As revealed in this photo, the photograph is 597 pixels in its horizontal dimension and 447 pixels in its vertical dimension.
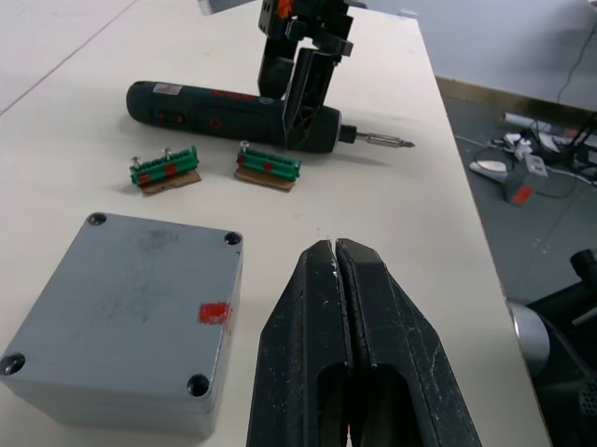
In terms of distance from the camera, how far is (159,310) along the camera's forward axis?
140mm

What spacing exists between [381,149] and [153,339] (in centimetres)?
26.8

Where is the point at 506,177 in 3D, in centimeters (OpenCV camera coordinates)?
(74.9, -16.5, 131.2)

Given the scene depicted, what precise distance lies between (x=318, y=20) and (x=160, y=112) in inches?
5.35

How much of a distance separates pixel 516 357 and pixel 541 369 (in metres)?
0.132

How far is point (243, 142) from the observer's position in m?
0.266

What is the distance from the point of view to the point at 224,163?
0.946 feet

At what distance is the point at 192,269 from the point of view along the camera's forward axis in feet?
0.508

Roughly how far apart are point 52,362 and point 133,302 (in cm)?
3.2

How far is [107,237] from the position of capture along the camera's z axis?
0.513ft

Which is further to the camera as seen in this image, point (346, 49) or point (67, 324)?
point (346, 49)

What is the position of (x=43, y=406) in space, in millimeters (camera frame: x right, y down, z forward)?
(-96, 69, 136)

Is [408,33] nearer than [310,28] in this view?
No

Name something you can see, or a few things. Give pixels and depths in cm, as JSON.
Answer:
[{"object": "box", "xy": [126, 307], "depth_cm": 13.8}]

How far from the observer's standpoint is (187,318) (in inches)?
5.47

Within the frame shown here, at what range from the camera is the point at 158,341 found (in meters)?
0.131

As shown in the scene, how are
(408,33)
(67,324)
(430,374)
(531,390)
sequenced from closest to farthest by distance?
(430,374) → (67,324) → (531,390) → (408,33)

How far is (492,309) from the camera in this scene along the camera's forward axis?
23.8 cm
